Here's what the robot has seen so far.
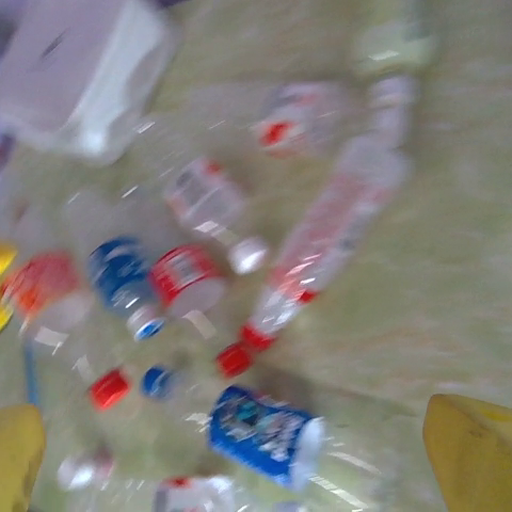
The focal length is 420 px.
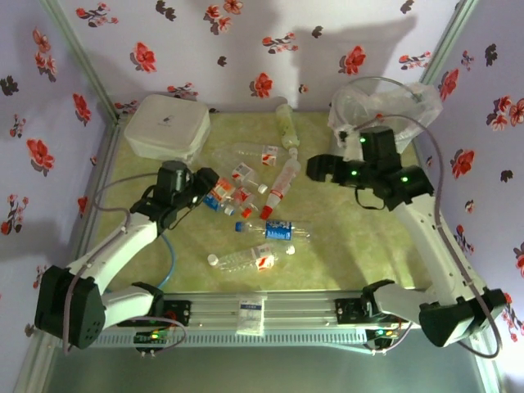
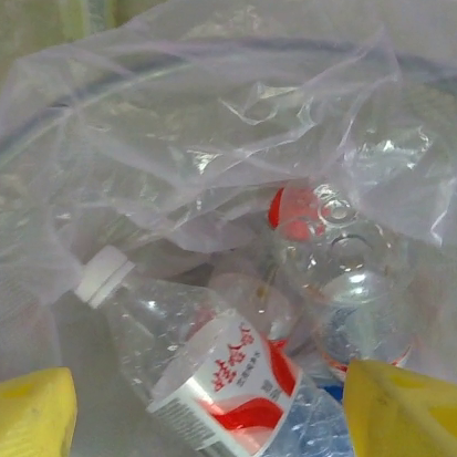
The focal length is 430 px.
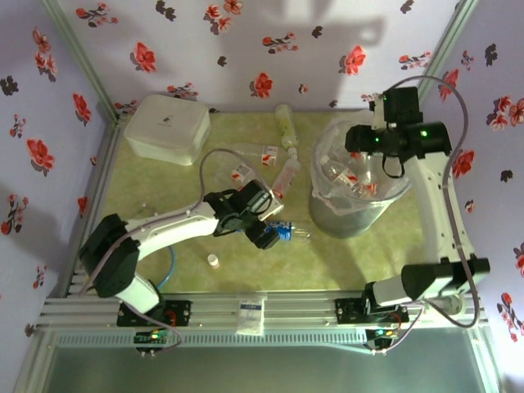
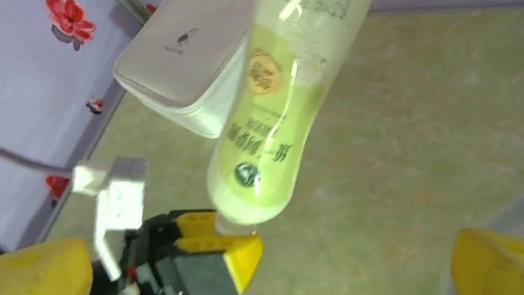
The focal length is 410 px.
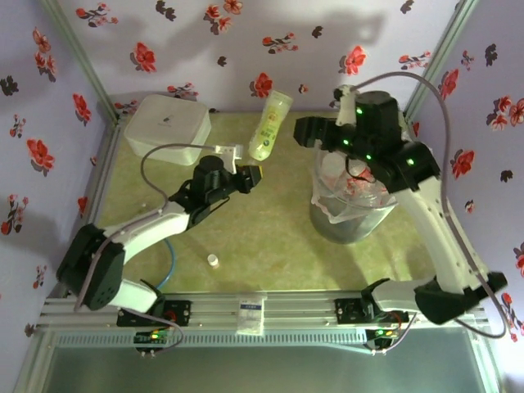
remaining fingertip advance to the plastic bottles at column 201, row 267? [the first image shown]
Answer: 289 mm.
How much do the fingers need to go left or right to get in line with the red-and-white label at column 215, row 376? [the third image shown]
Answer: 5 mm to the right.
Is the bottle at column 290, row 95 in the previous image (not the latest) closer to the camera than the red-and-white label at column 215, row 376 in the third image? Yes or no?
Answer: No.
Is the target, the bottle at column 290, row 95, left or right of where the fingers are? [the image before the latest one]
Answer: Right.
